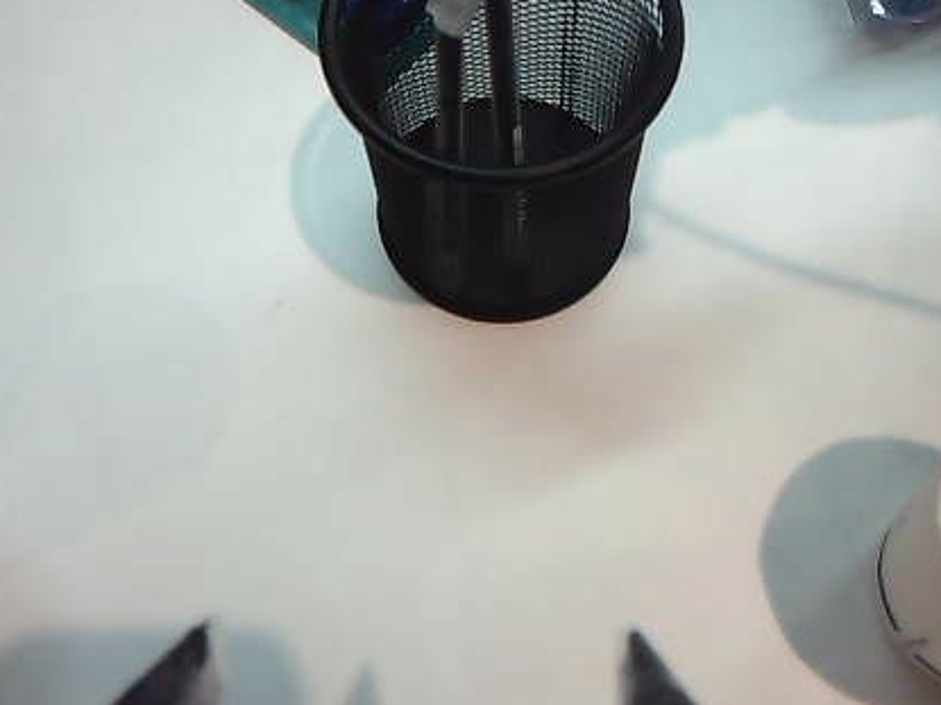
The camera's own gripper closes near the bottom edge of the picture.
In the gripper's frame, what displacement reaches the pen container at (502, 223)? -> 0.4 cm right, 4.8 cm down and 18.6 cm forward
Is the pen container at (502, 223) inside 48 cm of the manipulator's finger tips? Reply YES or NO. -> YES
